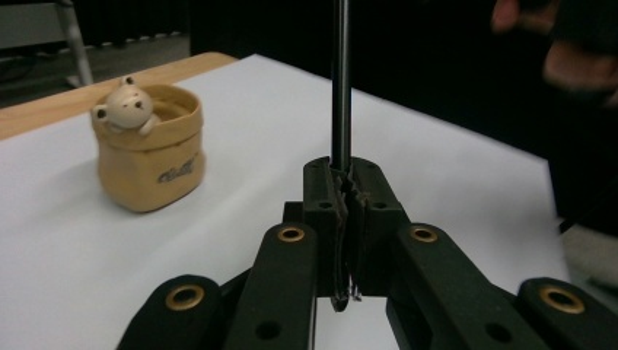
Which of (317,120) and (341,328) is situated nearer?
(341,328)

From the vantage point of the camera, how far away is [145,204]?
0.807ft

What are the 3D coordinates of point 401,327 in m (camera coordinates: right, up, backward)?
(0.021, -0.035, -0.073)

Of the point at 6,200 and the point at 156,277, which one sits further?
the point at 6,200

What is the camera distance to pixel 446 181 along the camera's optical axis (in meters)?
0.373

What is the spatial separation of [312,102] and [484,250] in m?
0.299

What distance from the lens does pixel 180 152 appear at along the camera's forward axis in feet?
0.803

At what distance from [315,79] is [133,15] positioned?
6.749 ft

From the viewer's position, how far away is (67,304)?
190mm

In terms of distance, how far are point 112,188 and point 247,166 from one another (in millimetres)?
123

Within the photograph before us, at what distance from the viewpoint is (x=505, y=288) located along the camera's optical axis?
263 millimetres

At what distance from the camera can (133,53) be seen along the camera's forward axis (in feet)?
6.754

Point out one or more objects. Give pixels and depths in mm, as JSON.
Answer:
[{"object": "pot", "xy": [149, 150], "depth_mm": 225}, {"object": "rod", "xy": [338, 88], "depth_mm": 108}]

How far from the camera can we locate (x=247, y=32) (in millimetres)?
1111

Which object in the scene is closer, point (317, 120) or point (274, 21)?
point (317, 120)

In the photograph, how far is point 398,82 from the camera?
31.28 inches

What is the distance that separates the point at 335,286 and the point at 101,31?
2.411 meters

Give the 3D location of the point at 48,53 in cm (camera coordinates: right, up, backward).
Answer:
(-141.6, 66.5, -170.9)
